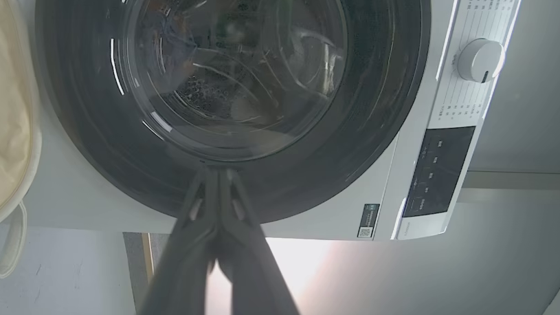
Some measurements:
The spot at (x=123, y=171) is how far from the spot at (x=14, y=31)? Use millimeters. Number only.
233
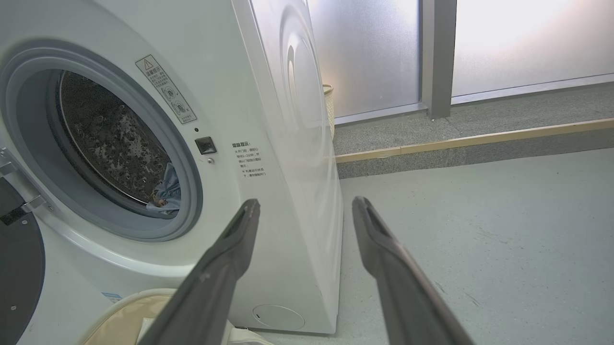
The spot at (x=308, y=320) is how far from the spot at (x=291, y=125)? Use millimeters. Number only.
381
